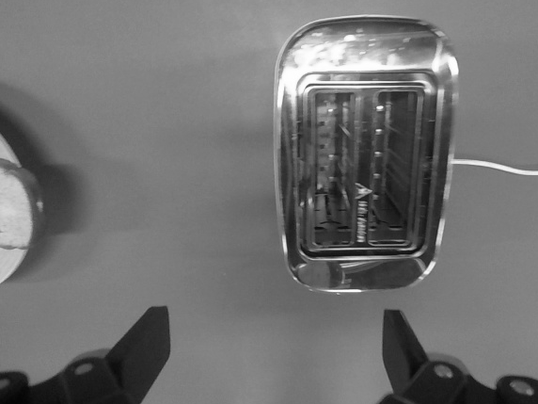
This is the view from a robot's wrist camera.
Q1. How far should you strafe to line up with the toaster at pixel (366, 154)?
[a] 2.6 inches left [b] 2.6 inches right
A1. b

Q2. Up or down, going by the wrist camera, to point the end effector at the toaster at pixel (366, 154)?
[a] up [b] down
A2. a

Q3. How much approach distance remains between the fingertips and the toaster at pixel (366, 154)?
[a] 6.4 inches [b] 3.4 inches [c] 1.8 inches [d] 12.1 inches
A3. a

